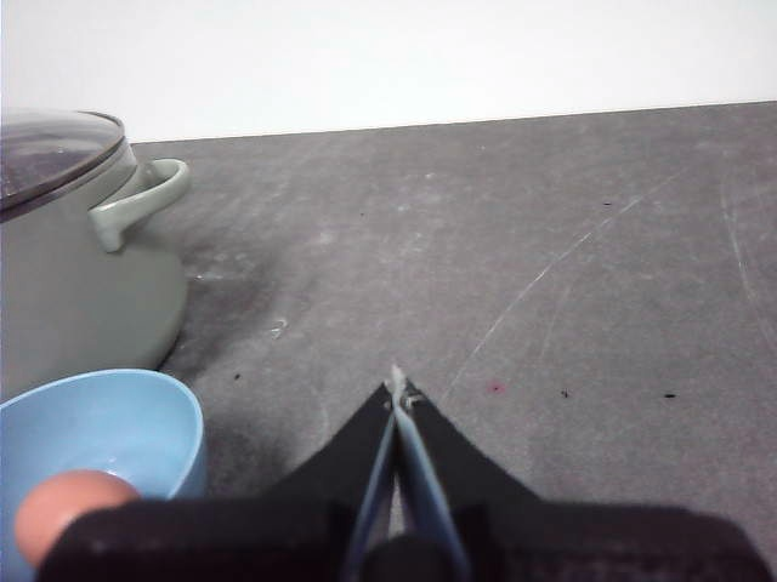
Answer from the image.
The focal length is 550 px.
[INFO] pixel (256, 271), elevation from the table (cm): 0
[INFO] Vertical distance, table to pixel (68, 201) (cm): 13
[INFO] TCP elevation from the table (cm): 13
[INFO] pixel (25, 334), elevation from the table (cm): 8
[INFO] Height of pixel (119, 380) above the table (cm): 5
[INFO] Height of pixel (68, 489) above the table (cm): 4
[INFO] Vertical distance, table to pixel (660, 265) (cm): 0
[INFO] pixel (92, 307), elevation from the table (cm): 8
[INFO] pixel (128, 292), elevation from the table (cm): 7
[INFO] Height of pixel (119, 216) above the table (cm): 12
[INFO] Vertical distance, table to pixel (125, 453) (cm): 2
